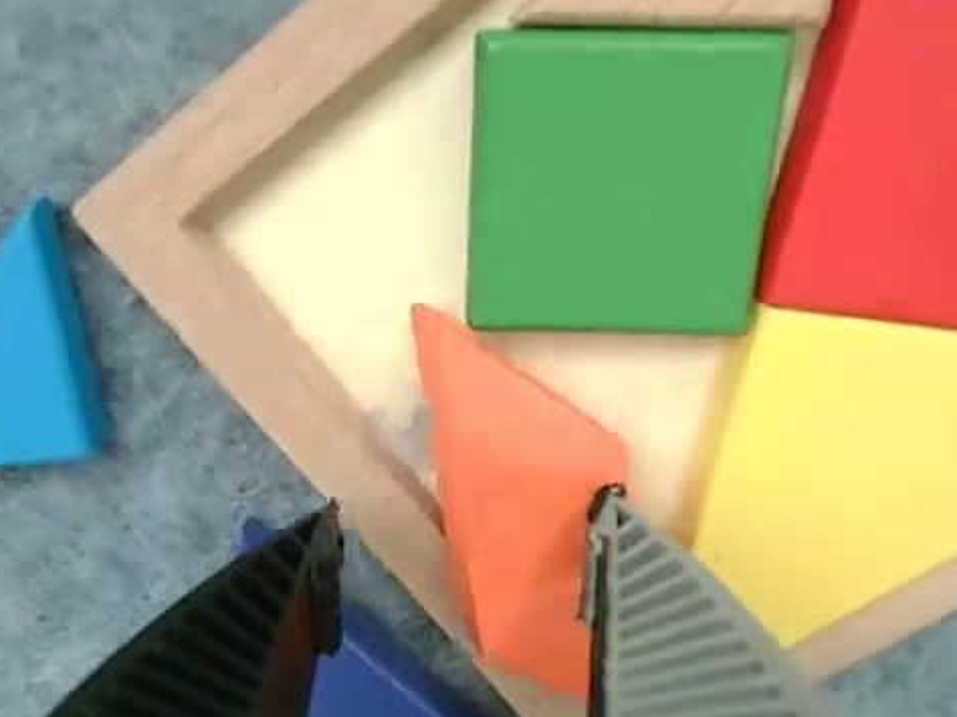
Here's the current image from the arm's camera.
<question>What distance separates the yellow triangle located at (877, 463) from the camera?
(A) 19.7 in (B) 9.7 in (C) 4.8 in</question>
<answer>(C) 4.8 in</answer>
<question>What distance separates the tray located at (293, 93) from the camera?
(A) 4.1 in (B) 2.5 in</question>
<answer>(A) 4.1 in</answer>
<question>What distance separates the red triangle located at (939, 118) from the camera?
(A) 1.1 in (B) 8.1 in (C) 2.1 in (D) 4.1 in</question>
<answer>(D) 4.1 in</answer>
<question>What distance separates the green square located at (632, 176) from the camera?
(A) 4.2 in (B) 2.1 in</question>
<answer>(A) 4.2 in</answer>
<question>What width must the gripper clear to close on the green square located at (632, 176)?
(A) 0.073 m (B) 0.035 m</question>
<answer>(B) 0.035 m</answer>
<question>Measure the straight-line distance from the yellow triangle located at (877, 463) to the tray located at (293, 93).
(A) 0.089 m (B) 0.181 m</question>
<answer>(A) 0.089 m</answer>
